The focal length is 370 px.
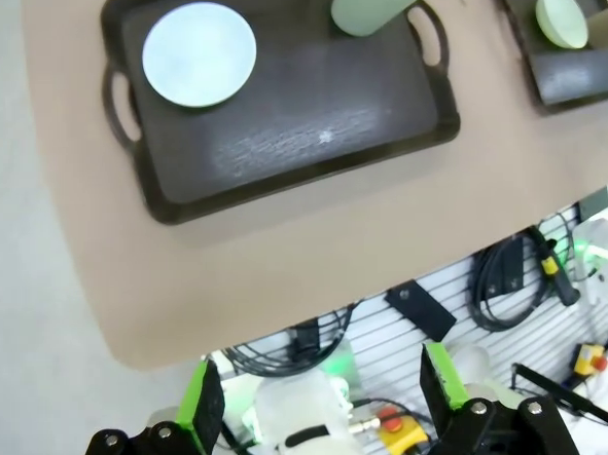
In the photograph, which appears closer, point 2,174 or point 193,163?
point 193,163

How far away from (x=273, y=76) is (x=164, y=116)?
0.14 meters

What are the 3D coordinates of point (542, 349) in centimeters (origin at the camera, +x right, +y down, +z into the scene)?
(57.1, 29.0, 73.1)

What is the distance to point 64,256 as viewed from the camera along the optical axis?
98.7cm

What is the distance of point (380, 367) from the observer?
0.64 meters

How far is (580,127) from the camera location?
0.61m

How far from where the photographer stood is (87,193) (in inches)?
14.13

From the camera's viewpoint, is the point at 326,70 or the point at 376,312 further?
the point at 376,312

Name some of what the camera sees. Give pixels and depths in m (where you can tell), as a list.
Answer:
- control box (402, 426)
- blue bowl (199, 52): 0.363 m

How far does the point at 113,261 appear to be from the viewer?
1.232ft

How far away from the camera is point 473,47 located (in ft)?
1.68

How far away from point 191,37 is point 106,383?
1.15 metres

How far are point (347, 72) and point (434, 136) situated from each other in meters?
0.15

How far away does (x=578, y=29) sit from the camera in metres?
0.45

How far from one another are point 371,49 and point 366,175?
0.17 meters

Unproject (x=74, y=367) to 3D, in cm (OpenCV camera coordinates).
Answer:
(-76.3, 46.8, 101.9)

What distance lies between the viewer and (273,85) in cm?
41.6

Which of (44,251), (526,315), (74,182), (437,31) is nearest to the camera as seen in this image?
(74,182)
